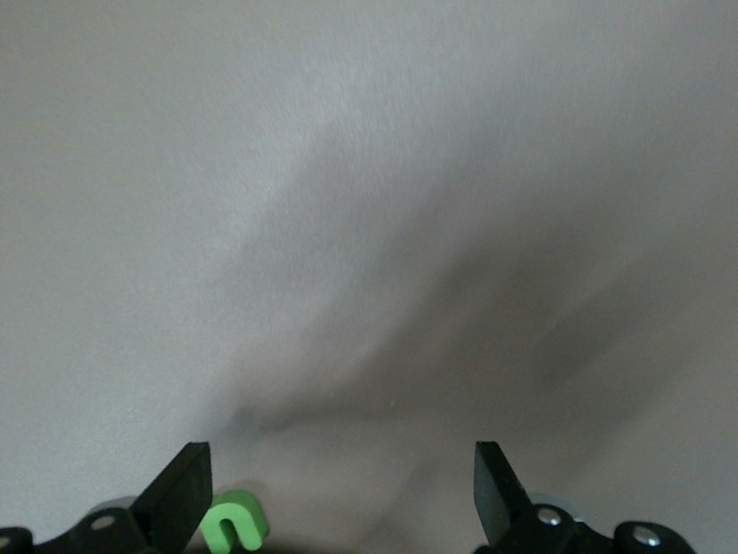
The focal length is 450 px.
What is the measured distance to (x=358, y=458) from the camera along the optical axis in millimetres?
180

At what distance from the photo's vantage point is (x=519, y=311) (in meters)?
0.165

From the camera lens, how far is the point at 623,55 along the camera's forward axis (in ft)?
0.483

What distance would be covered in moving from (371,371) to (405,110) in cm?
9.6

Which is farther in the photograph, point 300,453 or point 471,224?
point 300,453

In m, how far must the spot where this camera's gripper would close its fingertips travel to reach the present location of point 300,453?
0.026

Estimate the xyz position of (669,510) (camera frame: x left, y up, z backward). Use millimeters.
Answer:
(-119, -91, -177)

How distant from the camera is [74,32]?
0.155 m

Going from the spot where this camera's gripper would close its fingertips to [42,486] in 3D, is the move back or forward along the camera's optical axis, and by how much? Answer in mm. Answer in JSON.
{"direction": "forward", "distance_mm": 26}

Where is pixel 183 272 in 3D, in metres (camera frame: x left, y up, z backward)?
(0.072, 0.004, -0.169)

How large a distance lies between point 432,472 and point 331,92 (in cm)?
14.9

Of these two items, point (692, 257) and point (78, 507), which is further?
point (78, 507)

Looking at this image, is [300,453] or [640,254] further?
[300,453]

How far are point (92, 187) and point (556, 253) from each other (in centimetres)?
17.2

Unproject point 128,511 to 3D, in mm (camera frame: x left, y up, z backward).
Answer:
(60, -56, -109)

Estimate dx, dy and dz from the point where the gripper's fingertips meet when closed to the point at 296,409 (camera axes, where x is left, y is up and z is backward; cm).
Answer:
(2.0, 1.2, -1.3)

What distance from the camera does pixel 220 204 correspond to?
16.4 centimetres

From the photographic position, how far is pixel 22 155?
0.164 meters

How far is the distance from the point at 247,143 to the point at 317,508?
14.7 cm

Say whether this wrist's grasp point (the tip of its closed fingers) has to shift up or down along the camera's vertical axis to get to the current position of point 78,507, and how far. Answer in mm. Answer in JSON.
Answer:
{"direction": "down", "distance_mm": 35}

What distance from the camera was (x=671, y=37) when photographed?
0.477 ft

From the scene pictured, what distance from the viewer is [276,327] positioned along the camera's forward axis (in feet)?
0.561

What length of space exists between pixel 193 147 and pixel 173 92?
0.020 m

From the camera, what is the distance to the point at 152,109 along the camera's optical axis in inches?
6.24

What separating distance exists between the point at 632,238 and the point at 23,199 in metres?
0.225
